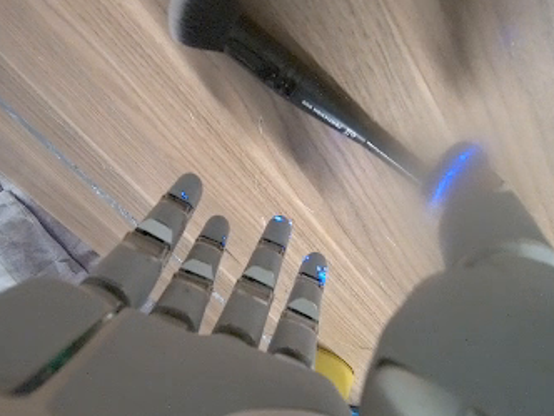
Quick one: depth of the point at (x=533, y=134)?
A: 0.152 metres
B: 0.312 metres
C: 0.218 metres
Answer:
A
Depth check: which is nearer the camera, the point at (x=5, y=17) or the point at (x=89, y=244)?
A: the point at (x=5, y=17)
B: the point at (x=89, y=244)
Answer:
A
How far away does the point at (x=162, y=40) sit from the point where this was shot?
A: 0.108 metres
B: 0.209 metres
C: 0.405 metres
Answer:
B
